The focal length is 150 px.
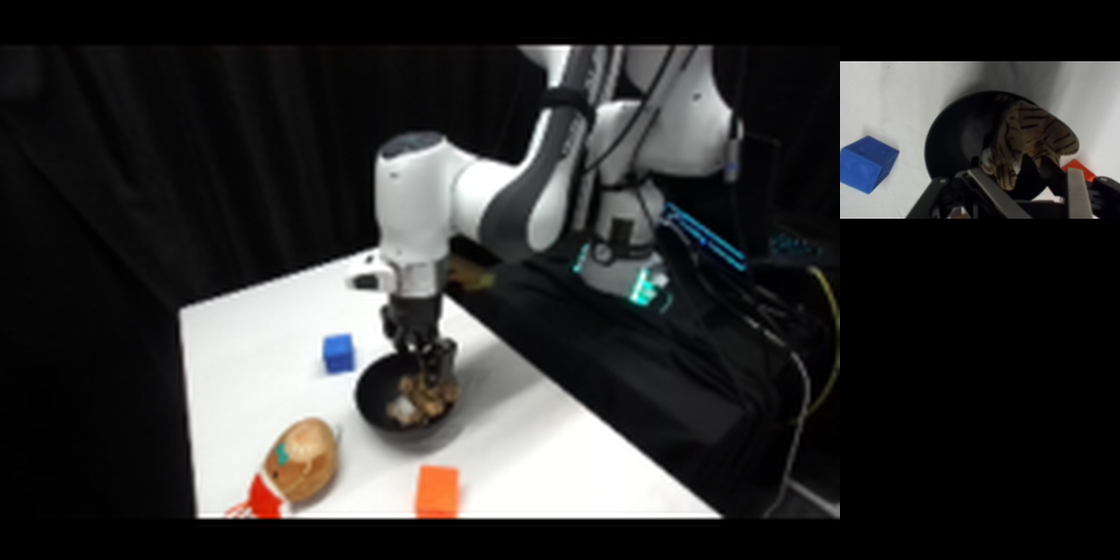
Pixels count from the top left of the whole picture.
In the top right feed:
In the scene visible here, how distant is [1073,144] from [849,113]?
307 millimetres

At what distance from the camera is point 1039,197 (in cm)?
29.5

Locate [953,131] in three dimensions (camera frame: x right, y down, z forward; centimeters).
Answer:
(-4.2, -1.5, 23.0)

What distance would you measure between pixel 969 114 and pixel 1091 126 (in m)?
0.20

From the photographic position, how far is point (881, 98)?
8.82 inches

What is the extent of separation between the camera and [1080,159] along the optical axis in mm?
265

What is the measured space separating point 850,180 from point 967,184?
8.10 inches

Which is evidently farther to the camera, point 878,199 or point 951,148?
point 878,199

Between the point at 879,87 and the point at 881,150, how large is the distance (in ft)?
0.31

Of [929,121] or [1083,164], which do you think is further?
[1083,164]

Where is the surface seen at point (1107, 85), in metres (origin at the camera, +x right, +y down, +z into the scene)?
(0.189, -0.084, 0.224)

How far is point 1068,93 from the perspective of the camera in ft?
0.74

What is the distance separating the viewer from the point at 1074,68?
215 millimetres

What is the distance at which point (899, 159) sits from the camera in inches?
10.20

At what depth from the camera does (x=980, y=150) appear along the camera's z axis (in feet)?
0.83

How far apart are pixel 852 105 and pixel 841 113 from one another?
0.070ft

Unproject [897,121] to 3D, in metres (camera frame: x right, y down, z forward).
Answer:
(-0.129, -0.031, 0.236)

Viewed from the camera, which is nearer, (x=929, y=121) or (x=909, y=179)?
(x=929, y=121)

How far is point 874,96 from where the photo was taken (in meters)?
0.22

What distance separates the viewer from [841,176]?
207 mm

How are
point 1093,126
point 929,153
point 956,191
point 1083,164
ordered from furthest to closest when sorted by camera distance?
1. point 1083,164
2. point 1093,126
3. point 929,153
4. point 956,191

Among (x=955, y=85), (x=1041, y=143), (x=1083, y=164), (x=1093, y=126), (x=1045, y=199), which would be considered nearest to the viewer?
(x=1041, y=143)

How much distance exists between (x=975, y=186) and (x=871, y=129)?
0.23 meters
